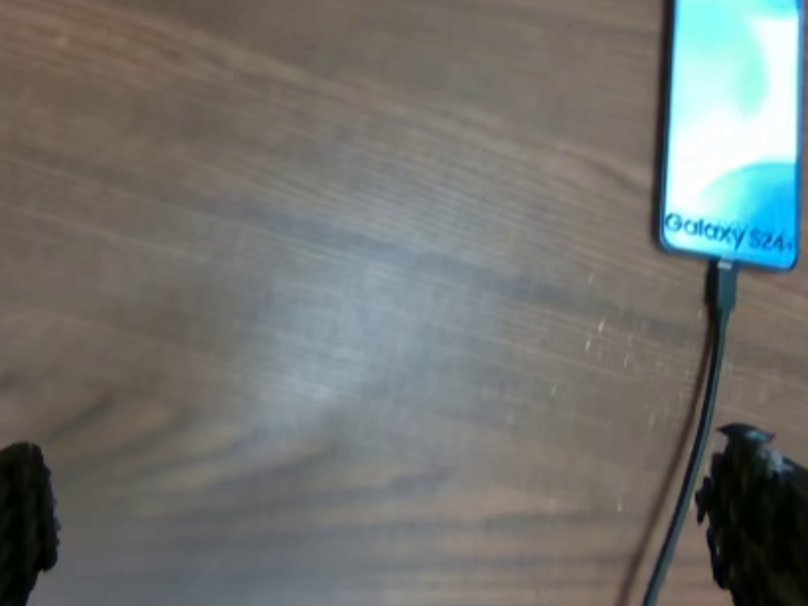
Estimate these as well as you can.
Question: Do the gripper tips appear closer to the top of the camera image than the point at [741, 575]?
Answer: yes

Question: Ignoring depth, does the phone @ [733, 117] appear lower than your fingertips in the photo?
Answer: no

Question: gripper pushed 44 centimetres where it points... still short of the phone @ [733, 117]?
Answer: no

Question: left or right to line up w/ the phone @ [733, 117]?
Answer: right

